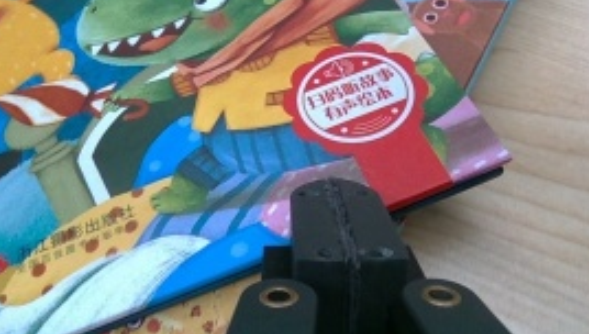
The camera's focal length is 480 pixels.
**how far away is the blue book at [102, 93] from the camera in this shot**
13.4 centimetres

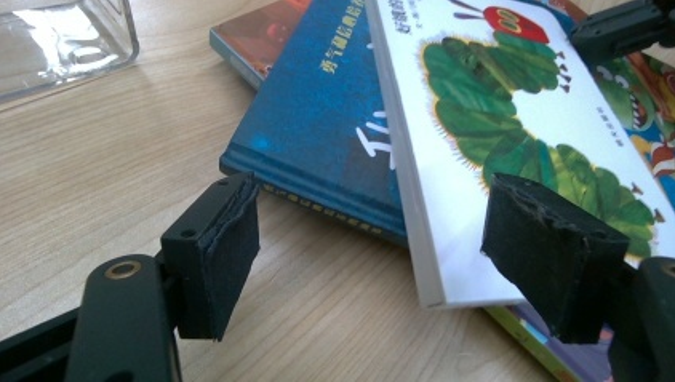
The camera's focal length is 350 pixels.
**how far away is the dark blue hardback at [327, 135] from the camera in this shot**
14.2 centimetres

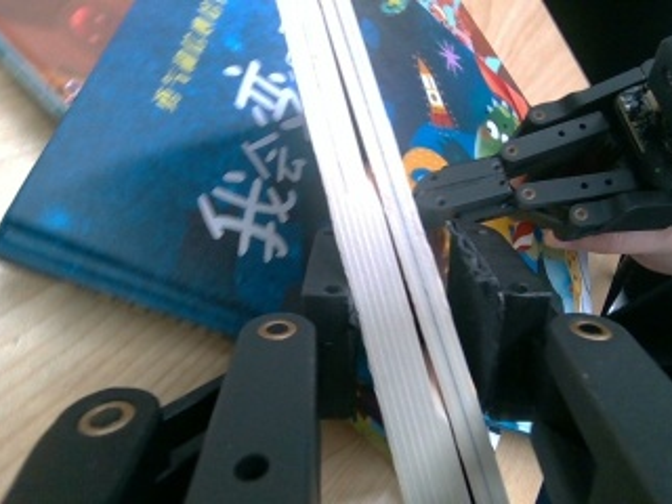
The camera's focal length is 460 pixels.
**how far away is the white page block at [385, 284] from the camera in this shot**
8.5 centimetres

